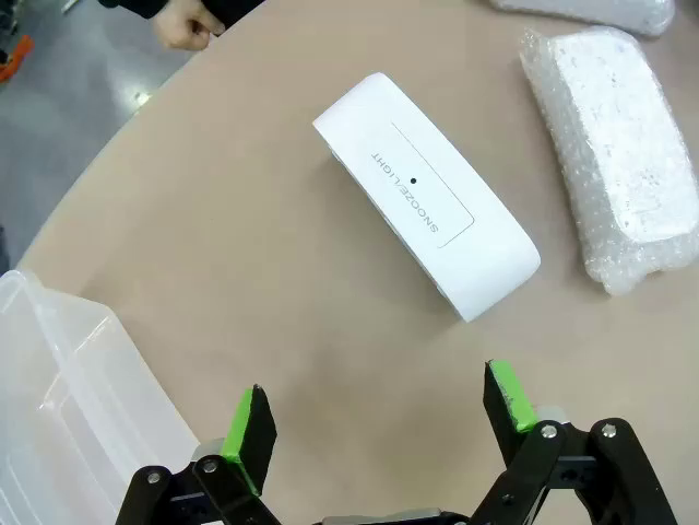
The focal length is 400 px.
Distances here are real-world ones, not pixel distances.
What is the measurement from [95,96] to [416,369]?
6.371ft

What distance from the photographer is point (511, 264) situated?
6.59 inches

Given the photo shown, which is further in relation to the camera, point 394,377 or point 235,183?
point 235,183

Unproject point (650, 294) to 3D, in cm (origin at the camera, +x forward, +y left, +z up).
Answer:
(21.1, -20.3, -1.8)

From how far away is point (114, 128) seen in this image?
1.411 metres

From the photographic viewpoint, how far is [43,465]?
0.839ft

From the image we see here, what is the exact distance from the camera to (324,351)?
24.8 centimetres

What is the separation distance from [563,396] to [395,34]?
0.927 ft

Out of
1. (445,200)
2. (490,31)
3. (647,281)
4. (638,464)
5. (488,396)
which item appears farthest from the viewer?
(490,31)

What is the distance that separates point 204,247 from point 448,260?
18.0 cm

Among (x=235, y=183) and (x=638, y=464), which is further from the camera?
(x=235, y=183)

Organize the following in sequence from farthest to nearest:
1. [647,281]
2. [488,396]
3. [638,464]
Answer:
[647,281], [488,396], [638,464]

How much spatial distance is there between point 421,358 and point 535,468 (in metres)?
0.161

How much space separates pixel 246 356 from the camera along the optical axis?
0.845 feet

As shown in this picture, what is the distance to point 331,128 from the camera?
7.45 inches

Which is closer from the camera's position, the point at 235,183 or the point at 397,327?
the point at 397,327

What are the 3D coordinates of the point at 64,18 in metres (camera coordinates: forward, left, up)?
(1.656, 1.805, 1.582)

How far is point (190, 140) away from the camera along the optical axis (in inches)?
11.30

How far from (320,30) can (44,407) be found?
430 mm

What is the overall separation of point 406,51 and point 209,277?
21.9cm

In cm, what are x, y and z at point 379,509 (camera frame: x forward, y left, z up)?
(22.9, -2.0, -16.1)

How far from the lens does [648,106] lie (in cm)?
17.6

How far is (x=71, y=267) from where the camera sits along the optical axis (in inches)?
11.76
